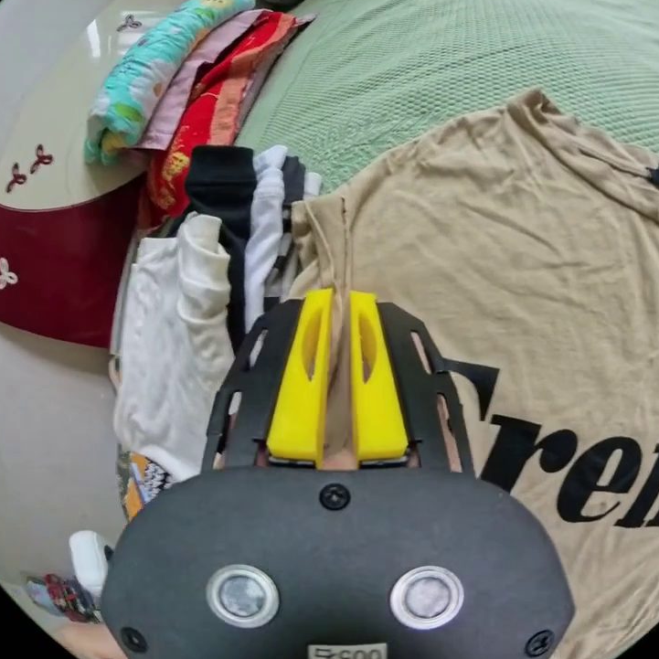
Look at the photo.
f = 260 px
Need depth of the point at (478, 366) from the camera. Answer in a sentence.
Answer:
I'd say 0.156 m.
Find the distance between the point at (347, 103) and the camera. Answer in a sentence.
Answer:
The depth is 0.258 m.
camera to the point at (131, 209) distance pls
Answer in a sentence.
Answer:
It's about 0.651 m away.
